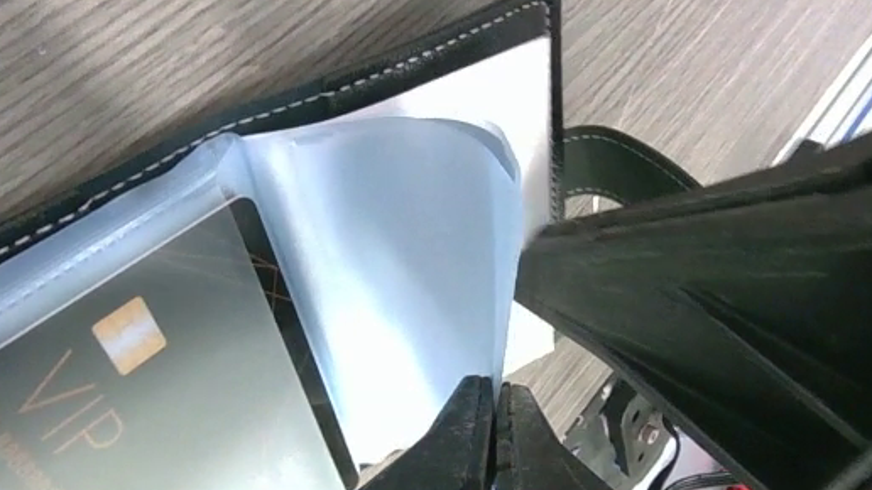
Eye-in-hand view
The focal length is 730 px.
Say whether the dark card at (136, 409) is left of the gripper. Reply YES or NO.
YES

